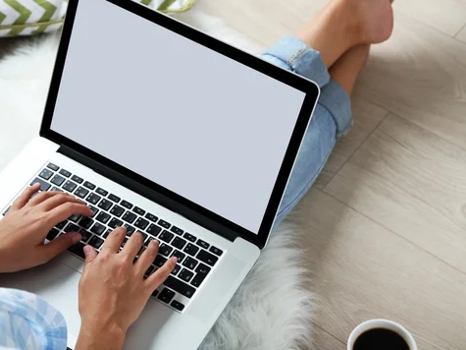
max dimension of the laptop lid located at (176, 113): 1.1 ft
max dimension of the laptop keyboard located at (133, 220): 0.9 ft
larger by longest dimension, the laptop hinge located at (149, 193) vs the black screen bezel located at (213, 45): The black screen bezel
